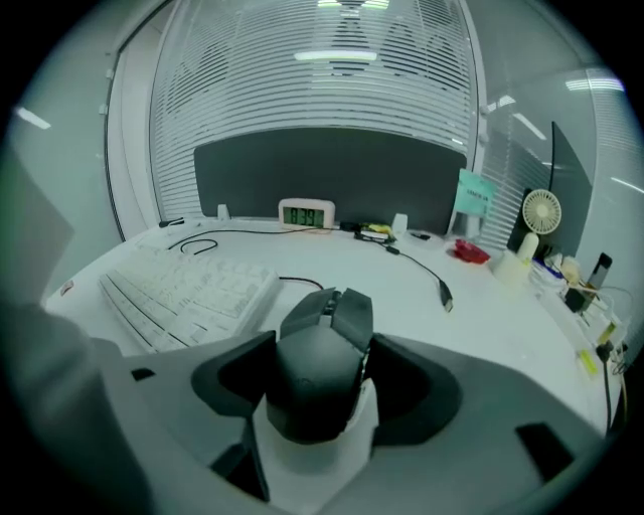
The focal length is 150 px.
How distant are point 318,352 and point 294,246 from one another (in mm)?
233

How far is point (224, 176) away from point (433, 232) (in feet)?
2.06

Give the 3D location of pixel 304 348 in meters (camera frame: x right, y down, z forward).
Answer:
(-0.012, 0.057, 0.088)

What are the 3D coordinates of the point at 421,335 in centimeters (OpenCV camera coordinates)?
(10.0, 7.9, 13.1)

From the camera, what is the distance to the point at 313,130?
0.30 meters

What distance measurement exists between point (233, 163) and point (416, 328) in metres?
0.54

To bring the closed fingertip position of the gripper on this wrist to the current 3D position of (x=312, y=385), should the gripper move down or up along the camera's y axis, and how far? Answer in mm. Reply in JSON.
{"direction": "down", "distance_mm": 22}

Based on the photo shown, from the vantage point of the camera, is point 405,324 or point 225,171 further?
point 225,171

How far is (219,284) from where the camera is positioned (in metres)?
0.14

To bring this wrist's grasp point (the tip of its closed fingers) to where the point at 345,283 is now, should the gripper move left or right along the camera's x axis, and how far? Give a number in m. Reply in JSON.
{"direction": "right", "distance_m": 0.037}

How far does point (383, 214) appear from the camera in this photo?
14.75 inches

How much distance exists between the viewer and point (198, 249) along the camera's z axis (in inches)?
10.62

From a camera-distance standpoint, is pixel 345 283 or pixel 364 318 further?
pixel 345 283

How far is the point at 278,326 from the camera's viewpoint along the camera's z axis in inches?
5.46

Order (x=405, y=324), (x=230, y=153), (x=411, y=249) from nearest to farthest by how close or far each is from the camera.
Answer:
(x=405, y=324)
(x=411, y=249)
(x=230, y=153)

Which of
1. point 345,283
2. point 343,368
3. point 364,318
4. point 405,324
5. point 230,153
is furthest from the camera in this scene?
point 230,153

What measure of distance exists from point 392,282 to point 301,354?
0.17 meters

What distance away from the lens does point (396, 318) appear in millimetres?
153

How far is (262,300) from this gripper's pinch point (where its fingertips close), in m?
0.07

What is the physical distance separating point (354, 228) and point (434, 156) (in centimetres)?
27.8

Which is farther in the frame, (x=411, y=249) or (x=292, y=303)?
(x=411, y=249)

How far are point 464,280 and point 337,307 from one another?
0.27 m

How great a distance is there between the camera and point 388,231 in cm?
34.0

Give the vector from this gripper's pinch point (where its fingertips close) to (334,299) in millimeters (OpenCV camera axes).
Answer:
(15, -21, 11)

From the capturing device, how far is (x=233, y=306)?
12.0 cm

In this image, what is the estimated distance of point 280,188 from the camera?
378mm

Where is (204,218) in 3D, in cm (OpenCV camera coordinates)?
(-42.9, -14.4, 45.5)
